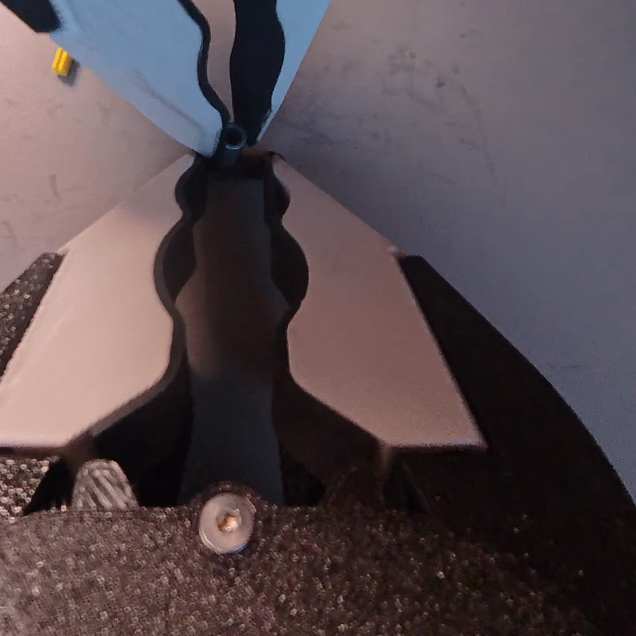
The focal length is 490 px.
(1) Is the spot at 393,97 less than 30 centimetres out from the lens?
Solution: yes
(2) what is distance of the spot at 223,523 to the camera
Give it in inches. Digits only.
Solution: 2.3
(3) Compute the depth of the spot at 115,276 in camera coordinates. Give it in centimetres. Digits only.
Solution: 8.7
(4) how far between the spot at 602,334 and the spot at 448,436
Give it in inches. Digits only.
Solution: 5.0
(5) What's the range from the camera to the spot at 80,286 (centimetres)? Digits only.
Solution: 8.4
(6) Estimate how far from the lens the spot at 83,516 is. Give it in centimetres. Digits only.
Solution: 5.5
